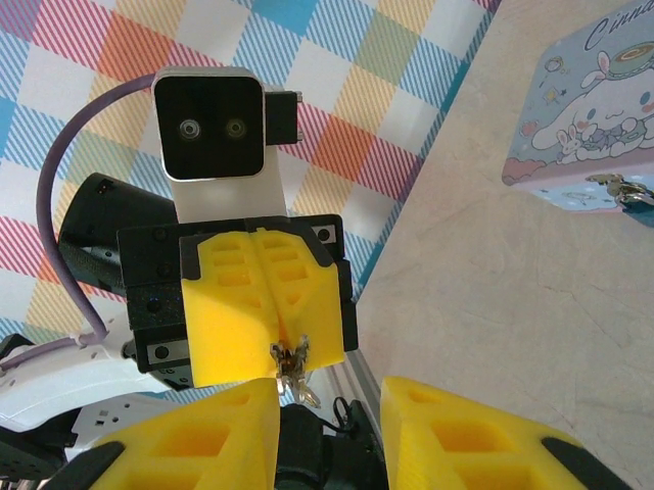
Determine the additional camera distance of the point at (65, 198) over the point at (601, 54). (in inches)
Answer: Approximately 13.8 in.
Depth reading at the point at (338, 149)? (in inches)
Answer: Approximately 27.1 in.
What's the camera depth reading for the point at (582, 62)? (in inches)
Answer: Approximately 11.6 in.
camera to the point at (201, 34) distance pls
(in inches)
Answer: Approximately 23.6 in.
